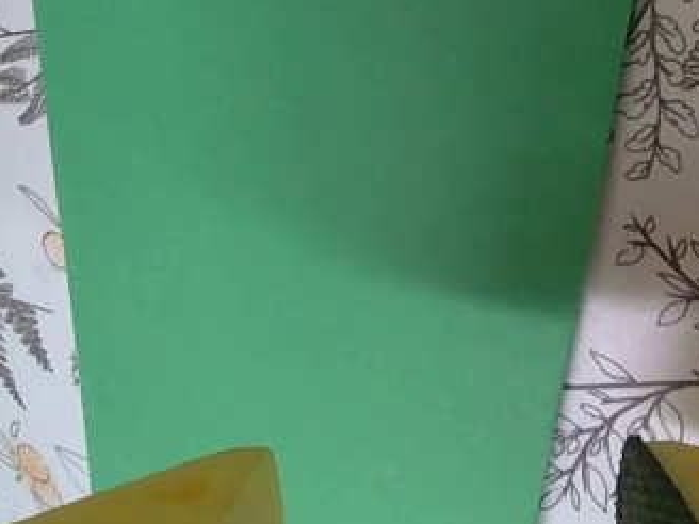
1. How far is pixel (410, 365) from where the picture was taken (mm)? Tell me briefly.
Along the camera's viewing axis, pixel (410, 365) is 121 millimeters out.
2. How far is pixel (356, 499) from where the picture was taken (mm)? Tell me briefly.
Along the camera's viewing axis, pixel (356, 499) is 140 millimeters out.
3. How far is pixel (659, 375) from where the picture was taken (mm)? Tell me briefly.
Along the camera's viewing axis, pixel (659, 375) is 99 millimeters out.
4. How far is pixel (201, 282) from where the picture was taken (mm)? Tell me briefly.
Along the camera's viewing axis, pixel (201, 282) is 140 millimeters out.
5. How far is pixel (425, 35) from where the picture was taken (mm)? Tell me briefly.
Along the camera's viewing axis, pixel (425, 35) is 97 millimeters out.
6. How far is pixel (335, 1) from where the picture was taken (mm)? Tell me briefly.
Along the camera's viewing axis, pixel (335, 1) is 102 millimeters out.
